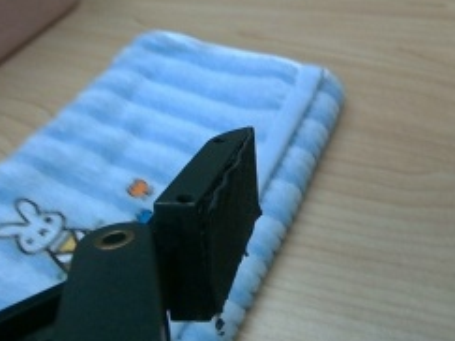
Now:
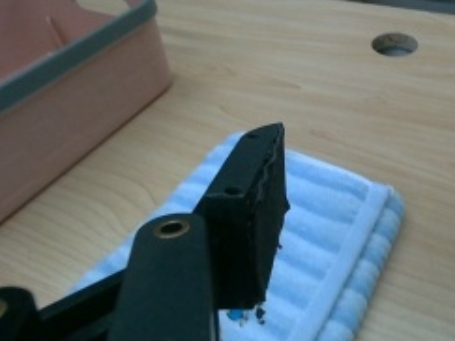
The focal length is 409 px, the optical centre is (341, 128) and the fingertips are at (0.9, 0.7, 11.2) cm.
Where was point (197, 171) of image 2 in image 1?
[101, 77]
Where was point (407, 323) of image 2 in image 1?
[349, 211]
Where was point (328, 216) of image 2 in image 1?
[252, 106]
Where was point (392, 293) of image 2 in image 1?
[331, 182]
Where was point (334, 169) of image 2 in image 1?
[259, 56]
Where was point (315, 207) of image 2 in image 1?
[237, 99]
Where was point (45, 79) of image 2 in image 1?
out of view
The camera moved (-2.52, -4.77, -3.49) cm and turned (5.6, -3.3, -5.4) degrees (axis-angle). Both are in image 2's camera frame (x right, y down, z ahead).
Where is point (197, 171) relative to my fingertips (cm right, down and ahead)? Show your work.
Match in image 1: (101, 77)
Lens distortion: small
With the camera's turn undone = (101, 77) rotated by (-5.6, 3.3, 5.4) degrees = (137, 98)
Parallax in y = 98 - 171 = -73 px
Pixels from centre = 98 - 128 = -30 px
Depth = (focal length × move down - pixels from centre × move ahead) / parallax = (409 × (-4.77) - (-30) × (-3.49)) / (-73) = (-1950.93 - 104.7) / (-73) = -2055.63 / (-73) = 28.2 cm
Right of the camera = (x - centre x) × depth / focal length = (197 - 341) × 28.2 / 409 = -9.9 cm
Down from the camera = (y - centre y) × depth / focal length = (171 - 128) × 28.2 / 409 = 3.0 cm
Offset = (right, down, depth) - fingertips = (-9.9, 3.0, 28.2) - (0.9, 0.7, 11.2) = (-10.8, 2.3, 17.0) cm
Between the fingers? no
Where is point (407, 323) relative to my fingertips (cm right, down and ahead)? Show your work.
Match in image 1: (349, 211)
Lens distortion: small
With the camera's turn undone = (349, 211) rotated by (-5.6, 3.3, 5.4) degrees = (363, 255)
Parallax in y = 255 - 323 = -68 px
Pixels from centre = 255 - 128 = 127 px
Depth = (focal length × move down - pixels from centre × move ahead) / parallax = (409 × (-4.77) - 127 × (-3.49)) / (-68) = (-1950.93 - (-443.23)) / (-68) = -1507.7 / (-68) = 22.2 cm
Right of the camera = (x - centre x) × depth / focal length = (407 - 341) × 22.2 / 409 = 3.6 cm
Down from the camera = (y - centre y) × depth / focal length = (323 - 128) × 22.2 / 409 = 10.6 cm
Offset = (right, down, depth) - fingertips = (3.6, 10.6, 22.2) - (0.9, 0.7, 11.2) = (2.7, 9.9, 11.0) cm
Between the fingers? no
